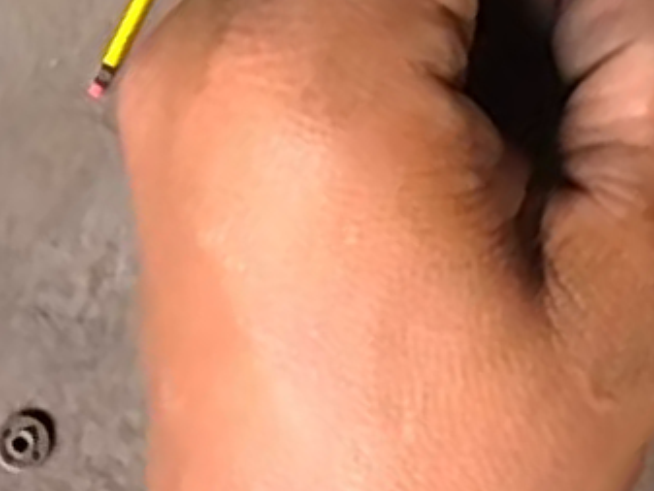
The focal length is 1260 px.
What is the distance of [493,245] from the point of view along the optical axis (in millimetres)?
146

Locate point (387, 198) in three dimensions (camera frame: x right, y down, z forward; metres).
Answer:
(0.007, -0.005, 0.141)

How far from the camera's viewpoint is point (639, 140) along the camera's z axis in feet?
0.52

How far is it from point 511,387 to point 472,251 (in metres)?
0.02

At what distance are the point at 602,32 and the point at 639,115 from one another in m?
0.01

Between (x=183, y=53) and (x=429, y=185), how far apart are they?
0.04m

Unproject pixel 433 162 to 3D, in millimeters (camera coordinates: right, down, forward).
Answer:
(12, -9, 143)

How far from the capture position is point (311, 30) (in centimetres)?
14.1

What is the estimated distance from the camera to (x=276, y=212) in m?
0.14

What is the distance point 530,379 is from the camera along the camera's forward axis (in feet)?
0.48

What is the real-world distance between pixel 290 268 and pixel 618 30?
0.06 metres

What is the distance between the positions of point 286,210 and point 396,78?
1.9cm

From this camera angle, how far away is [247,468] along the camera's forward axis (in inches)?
5.90

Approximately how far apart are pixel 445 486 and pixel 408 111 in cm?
4.3

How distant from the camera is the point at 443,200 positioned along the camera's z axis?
0.14m

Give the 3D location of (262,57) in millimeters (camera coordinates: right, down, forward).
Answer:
(-7, -21, 141)

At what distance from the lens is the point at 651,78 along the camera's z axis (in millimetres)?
160

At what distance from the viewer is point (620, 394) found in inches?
6.01
